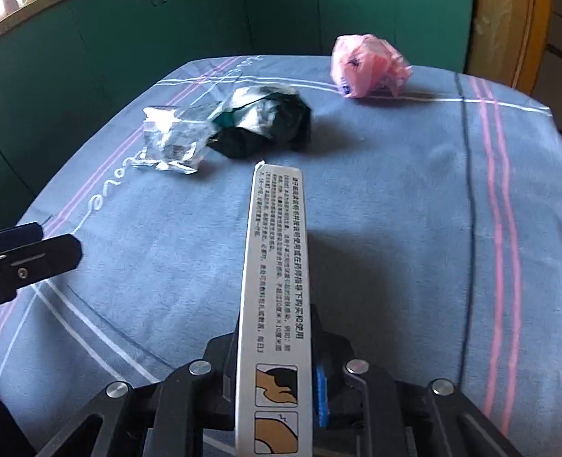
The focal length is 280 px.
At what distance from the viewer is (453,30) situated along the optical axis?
1.031 metres

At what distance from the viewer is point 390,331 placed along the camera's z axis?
0.124m

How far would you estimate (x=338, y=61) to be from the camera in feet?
0.785

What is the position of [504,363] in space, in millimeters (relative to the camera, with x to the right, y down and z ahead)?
(118, 69, 100)

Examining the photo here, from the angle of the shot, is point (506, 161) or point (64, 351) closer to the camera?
point (64, 351)

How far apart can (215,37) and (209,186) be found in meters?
1.321

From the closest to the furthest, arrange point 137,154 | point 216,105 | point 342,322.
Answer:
point 342,322 < point 216,105 < point 137,154

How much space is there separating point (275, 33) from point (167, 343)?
1.770 meters

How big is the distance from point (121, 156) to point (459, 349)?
321 mm

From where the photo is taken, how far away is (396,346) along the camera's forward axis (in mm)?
119

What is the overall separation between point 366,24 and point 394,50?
1420mm

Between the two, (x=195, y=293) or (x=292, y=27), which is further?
(x=292, y=27)

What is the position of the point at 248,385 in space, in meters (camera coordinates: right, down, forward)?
(-0.009, 0.044, 0.071)

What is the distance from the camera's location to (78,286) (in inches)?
6.35

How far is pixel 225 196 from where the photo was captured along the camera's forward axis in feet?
0.637

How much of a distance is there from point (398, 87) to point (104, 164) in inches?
12.12

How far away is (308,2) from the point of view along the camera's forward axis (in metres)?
1.186

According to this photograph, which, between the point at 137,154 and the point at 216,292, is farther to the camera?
the point at 137,154

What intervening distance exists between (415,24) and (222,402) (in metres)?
1.722

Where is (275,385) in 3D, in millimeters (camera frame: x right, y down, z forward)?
(-2, 45, 73)

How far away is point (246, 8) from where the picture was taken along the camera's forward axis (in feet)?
4.216

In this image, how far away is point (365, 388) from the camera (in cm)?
6.6

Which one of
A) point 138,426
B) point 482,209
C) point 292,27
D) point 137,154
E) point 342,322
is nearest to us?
point 138,426
